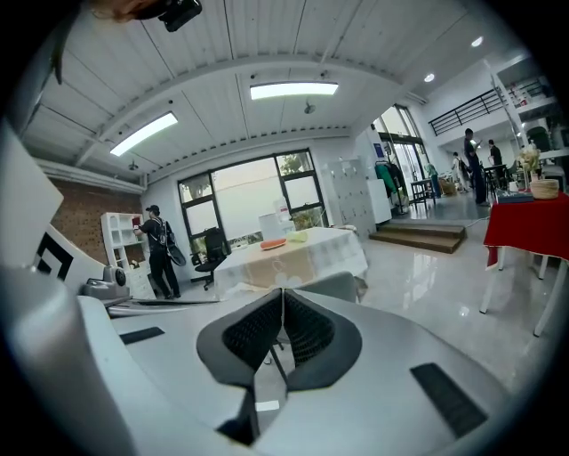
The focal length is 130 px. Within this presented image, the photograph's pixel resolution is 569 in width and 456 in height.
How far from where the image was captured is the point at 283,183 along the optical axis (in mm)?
3227

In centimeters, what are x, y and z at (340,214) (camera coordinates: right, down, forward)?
(115.0, -21.7, 257.2)

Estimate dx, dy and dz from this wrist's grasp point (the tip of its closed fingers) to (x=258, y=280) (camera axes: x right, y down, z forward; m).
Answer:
(-0.120, 0.218, 0.516)

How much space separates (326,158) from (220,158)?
2575mm

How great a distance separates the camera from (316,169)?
3190 millimetres

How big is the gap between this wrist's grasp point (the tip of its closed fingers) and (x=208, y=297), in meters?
2.505

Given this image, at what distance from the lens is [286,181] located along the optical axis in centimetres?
325.9

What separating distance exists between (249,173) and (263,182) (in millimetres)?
425

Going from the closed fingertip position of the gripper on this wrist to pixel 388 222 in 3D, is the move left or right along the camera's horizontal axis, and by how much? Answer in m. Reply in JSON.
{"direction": "right", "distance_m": 2.434}

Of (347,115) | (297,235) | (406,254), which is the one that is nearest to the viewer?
(297,235)

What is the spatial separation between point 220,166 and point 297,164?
1941 mm

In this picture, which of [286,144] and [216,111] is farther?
[286,144]

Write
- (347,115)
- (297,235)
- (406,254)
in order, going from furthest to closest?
(347,115) → (406,254) → (297,235)

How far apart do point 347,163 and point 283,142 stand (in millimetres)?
1573

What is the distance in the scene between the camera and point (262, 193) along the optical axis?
3175 mm

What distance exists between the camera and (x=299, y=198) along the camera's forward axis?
331.5 cm

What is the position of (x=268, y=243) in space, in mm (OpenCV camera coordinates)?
(-102, 119, 842)

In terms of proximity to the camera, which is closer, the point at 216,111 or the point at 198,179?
the point at 216,111

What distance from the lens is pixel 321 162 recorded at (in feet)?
9.909

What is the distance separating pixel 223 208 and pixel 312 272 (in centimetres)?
298.1

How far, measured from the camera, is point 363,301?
1.087 meters

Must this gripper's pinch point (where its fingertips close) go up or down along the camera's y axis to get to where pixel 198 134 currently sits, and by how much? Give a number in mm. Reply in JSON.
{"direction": "up", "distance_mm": 1763}

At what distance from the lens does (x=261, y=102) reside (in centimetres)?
173.3

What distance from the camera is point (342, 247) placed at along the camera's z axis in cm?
67.4

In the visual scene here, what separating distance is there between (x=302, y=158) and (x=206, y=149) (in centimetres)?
235.9

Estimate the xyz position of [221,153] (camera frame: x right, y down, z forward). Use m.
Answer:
(-1.413, -1.619, 2.665)
